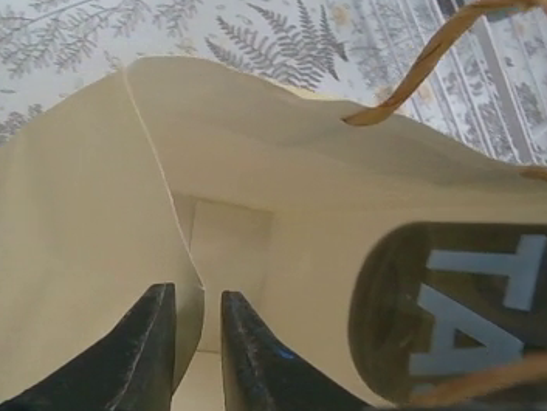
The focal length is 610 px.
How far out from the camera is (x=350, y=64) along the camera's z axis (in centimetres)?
51.3

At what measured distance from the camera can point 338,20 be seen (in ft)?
1.663

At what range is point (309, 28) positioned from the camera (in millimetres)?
491

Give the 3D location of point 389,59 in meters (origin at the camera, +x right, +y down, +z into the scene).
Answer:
(0.097, -0.123, 0.535)

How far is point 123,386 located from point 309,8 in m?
0.451

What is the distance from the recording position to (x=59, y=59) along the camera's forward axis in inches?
15.13

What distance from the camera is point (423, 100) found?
0.556 meters

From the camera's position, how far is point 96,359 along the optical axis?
0.092m

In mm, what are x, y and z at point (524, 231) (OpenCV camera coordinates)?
(74, 8, 189)

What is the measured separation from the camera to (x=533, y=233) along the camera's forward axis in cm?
18.7

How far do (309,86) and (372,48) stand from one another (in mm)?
74

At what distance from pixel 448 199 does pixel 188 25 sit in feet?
0.943

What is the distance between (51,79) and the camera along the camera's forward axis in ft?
1.251

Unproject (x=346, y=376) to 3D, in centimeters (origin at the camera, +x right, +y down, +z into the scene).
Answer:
(2.5, 6.0, 21.5)

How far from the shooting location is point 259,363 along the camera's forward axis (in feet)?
0.304

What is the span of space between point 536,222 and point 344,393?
12.7cm
